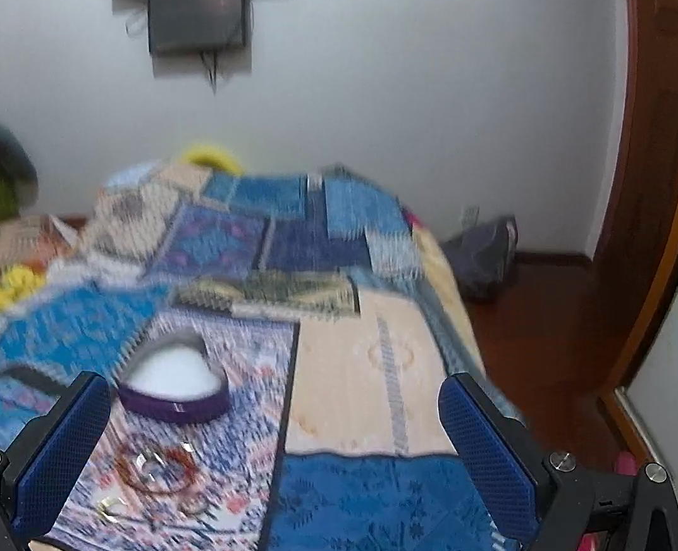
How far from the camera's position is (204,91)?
54.56 inches

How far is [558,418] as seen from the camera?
110.1 cm

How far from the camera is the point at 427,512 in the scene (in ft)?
0.78

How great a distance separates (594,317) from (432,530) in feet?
5.99

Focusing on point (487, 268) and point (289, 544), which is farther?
point (487, 268)

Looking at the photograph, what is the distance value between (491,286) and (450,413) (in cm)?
152.3

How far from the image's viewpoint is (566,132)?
63.59 inches

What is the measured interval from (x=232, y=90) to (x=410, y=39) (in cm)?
76.4

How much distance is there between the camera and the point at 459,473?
278 millimetres

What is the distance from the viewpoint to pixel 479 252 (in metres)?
1.53

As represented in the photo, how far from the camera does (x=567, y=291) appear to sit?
5.876 ft

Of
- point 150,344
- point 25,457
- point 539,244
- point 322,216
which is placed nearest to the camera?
point 25,457

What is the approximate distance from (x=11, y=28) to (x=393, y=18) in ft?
5.71

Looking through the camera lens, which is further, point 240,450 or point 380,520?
point 240,450

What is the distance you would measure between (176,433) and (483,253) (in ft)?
4.78

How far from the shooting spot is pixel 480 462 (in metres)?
0.09

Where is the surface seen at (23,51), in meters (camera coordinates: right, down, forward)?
(-1.379, -1.044, 1.120)

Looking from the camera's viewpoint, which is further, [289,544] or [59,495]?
[289,544]

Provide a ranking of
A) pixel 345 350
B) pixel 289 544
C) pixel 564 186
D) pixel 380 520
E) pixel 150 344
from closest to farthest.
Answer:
pixel 289 544 < pixel 380 520 < pixel 150 344 < pixel 345 350 < pixel 564 186

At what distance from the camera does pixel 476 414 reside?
0.10 meters

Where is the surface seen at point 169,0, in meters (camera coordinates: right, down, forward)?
(-0.598, -1.059, 1.119)

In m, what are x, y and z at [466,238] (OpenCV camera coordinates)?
(0.556, -0.156, 1.629)

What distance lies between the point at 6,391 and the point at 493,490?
403 mm
